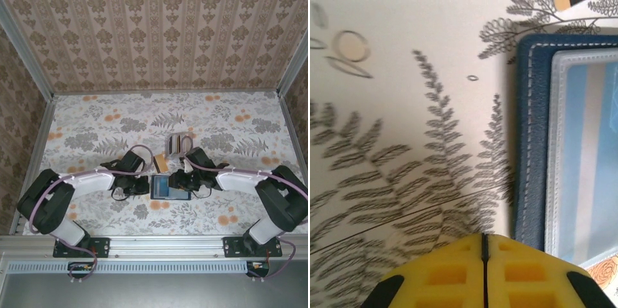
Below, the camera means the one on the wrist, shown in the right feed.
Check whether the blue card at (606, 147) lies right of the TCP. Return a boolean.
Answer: true
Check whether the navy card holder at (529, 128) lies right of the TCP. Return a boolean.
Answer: true
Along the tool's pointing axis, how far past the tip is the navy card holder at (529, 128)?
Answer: The navy card holder at (529, 128) is 0.009 m ahead.
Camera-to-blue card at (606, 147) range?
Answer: Depth: 0.100 m.
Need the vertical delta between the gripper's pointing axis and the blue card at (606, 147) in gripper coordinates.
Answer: Moving 0.031 m up aligns it.
